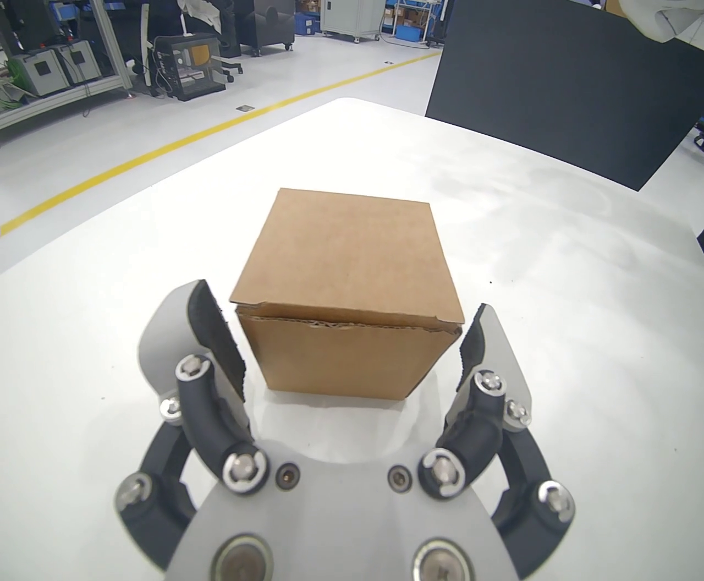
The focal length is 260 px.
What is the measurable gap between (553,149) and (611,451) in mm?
993

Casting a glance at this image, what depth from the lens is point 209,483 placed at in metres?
0.126

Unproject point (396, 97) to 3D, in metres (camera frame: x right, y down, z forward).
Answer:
(0.553, -2.034, 2.645)

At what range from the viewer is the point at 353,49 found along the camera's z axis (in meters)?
4.025

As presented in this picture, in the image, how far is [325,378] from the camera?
0.448 feet

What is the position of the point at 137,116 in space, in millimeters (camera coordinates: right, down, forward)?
(-1576, -1360, 1883)

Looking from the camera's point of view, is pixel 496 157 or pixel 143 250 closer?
pixel 143 250

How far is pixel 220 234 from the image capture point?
0.772 ft

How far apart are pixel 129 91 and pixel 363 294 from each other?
130.80 inches

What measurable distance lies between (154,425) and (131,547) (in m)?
0.055

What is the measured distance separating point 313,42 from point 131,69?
3.234 m

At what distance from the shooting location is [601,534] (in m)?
0.117

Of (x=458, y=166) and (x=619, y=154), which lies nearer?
(x=458, y=166)

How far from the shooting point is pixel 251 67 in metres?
2.912

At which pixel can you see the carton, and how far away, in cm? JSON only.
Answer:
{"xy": [343, 297], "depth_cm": 9.6}

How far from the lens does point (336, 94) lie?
250.6cm

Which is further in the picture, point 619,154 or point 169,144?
point 169,144

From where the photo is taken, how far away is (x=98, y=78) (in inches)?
75.08
